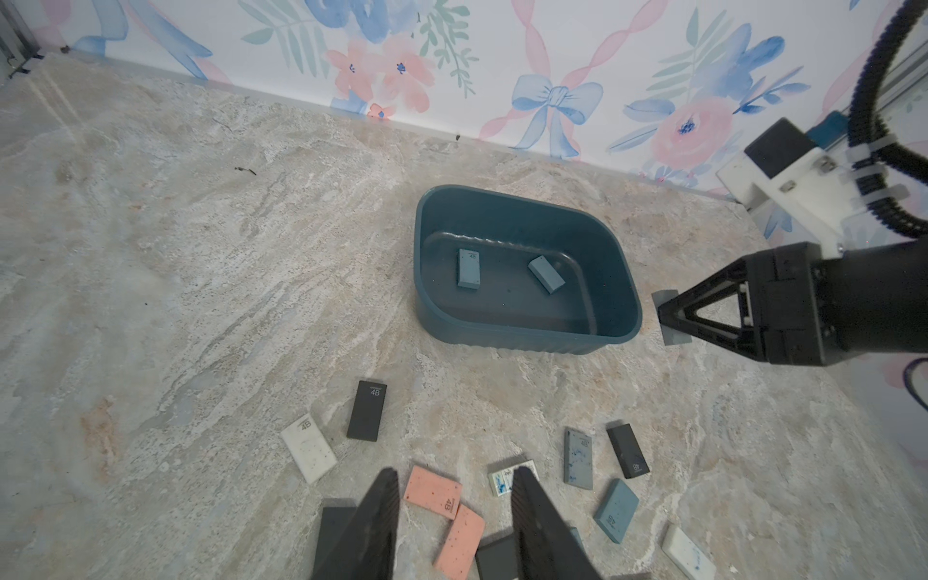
Q1. If you walked around to the far side and faced the camera, would the pink eraser located at [433, 492] be on your right or left relative to the blue eraser located at [616, 510]?
A1. Right.

Q2. To crop the pink eraser located at [433, 492] out of this picture while leaving the blue eraser located at [616, 510] in, which edge, right or left, should the crop come from?
A2. Left.

